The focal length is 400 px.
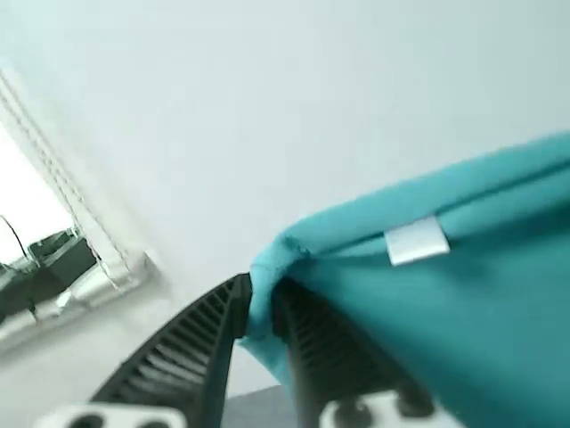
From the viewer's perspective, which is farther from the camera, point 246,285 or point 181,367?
point 246,285

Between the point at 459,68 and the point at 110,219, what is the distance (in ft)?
1.575

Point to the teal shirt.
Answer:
(445,312)

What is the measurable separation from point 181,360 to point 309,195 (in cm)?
43.2

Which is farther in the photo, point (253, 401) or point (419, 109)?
point (253, 401)

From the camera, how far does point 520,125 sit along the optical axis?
1.468ft

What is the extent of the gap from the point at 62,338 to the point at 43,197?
237 mm

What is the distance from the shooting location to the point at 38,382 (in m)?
0.733

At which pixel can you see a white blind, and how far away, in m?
(67, 191), 0.547 m

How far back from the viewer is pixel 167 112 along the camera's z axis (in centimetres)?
49.9

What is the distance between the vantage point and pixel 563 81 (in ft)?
1.395

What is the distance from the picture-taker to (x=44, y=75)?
50.2 centimetres

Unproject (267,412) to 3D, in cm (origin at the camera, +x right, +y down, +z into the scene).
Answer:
(-2.3, 28.6, 58.4)

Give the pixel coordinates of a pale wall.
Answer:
(268, 107)

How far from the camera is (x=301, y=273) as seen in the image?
0.437ft

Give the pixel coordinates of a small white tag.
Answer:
[416,242]

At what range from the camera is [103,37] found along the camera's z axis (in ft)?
1.556

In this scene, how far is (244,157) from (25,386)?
626 mm

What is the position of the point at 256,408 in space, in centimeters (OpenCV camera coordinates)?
(-4.0, 28.9, 60.1)

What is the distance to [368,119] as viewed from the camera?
0.470 metres

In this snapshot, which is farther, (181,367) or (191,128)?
(191,128)
